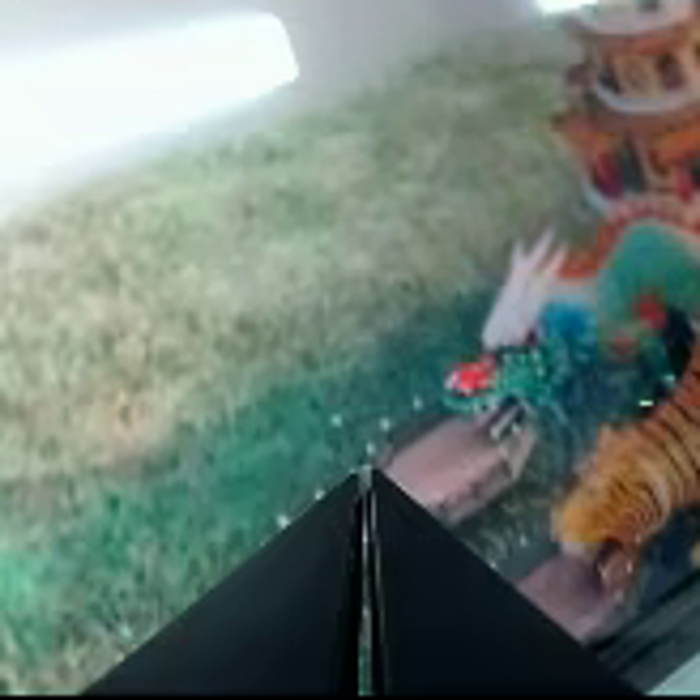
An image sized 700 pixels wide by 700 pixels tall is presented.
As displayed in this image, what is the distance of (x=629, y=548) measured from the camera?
54.7 centimetres

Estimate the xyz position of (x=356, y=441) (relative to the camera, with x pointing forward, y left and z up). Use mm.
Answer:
(469, -3, -42)

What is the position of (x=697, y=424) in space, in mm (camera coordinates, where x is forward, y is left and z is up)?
(576, -196, -42)

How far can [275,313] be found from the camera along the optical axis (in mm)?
452

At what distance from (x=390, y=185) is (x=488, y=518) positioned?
168mm

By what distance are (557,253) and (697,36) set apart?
0.169m

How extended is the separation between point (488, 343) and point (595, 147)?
5.04 inches

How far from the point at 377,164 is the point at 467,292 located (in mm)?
77

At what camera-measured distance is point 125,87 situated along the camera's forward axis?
1.360 ft

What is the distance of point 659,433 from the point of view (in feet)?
1.838

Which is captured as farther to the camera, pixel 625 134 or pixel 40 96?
pixel 625 134

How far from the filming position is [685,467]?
569mm

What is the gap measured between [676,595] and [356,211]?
0.282m

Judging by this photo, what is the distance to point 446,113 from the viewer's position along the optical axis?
1.632 ft

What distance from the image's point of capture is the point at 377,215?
18.77 inches

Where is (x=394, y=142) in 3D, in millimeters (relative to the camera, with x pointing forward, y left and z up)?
(482, -21, 97)

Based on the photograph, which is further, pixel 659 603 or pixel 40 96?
pixel 659 603

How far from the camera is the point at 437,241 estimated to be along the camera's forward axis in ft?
1.616

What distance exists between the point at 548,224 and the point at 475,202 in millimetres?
46

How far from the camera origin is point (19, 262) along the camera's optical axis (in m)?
0.401
